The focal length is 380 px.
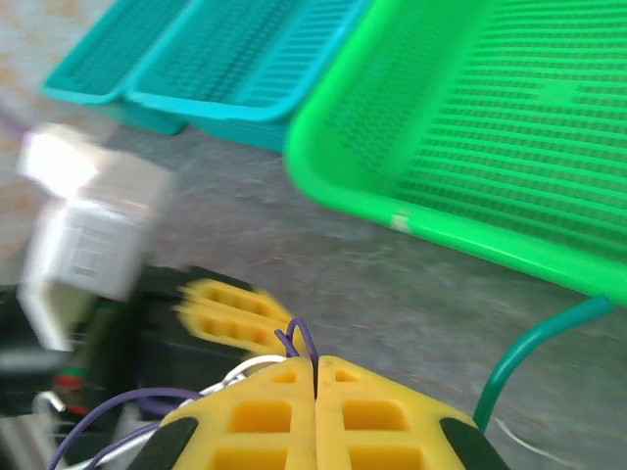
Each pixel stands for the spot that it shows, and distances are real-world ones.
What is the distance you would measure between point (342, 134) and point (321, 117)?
0.024 m

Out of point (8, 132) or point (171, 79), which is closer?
point (171, 79)

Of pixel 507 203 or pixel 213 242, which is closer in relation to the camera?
pixel 507 203

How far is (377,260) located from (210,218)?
0.662ft

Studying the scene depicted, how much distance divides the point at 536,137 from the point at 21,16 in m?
0.682

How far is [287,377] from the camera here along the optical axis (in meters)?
0.080

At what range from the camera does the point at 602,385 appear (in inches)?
8.11

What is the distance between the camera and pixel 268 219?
375mm

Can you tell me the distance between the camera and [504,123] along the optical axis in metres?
0.304

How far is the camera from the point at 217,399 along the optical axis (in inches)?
2.75

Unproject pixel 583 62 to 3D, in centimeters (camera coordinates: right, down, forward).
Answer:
(21.1, -13.5, 30.1)

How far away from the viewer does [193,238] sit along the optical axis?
1.348 feet

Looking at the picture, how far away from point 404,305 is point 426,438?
22.3cm

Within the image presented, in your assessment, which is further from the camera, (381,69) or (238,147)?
(238,147)

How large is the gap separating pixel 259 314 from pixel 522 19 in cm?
35.9

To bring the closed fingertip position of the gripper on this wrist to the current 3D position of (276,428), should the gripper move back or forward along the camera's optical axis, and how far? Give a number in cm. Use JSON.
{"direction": "back", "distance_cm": 2.2}

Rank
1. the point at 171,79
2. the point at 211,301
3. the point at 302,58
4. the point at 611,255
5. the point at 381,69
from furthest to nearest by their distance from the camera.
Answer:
the point at 302,58
the point at 171,79
the point at 381,69
the point at 611,255
the point at 211,301

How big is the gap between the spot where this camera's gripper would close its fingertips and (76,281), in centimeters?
10.0

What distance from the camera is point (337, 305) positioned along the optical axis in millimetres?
298

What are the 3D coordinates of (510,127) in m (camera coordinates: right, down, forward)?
(0.153, -0.082, 0.301)

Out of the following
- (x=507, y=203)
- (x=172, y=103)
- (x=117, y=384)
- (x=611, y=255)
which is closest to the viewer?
(x=117, y=384)

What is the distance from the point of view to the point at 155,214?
0.135 metres

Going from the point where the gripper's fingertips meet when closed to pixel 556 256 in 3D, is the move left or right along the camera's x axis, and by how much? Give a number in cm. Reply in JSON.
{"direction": "right", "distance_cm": 9.8}

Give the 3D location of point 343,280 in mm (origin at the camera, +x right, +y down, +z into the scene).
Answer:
(21, 39, 307)

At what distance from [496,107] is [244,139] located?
0.829ft

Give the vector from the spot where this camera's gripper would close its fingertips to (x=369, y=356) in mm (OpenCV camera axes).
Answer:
(36, 53, 175)

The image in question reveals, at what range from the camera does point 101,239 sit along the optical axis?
13.1cm
